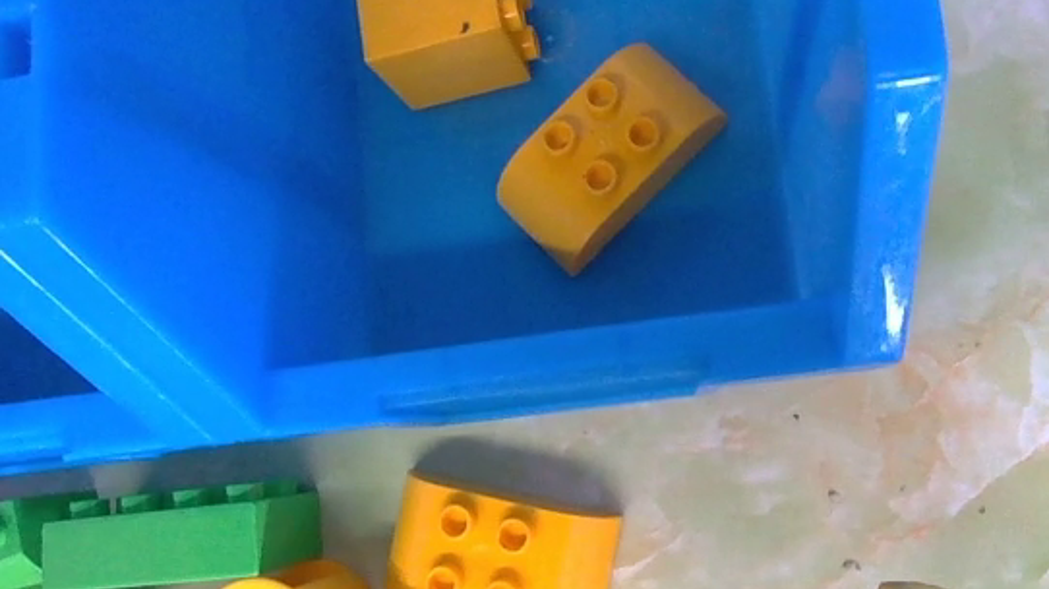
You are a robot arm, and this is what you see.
Q1. Counting pixel rows from the top of the image, which of the green brick located at <239, 531> or the square yellow-orange brick located at <449, 37> has the higher row index?
A1. the green brick

Q2. To get the green brick located at <239, 531> more centred, should the arm rotate the camera a bit right?
A2. no

Q3. A horizontal line sweeps down the photo from the top edge. Which of the square yellow-orange brick located at <449, 37> or the green brick located at <239, 531> does it touch first?
A3. the square yellow-orange brick

Q4. Which side of the green brick located at <239, 531>, left or right as the camera sees it, would you poke so that it slides farther from the square yellow-orange brick located at <449, 37>?
A4. right

